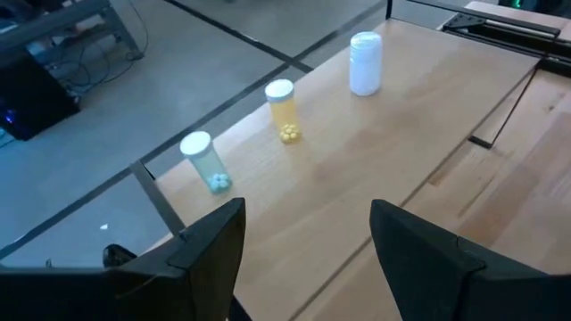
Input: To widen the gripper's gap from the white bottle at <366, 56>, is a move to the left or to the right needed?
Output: left
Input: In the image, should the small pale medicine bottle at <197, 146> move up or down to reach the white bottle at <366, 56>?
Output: up
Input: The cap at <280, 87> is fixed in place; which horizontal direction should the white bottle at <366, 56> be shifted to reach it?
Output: left
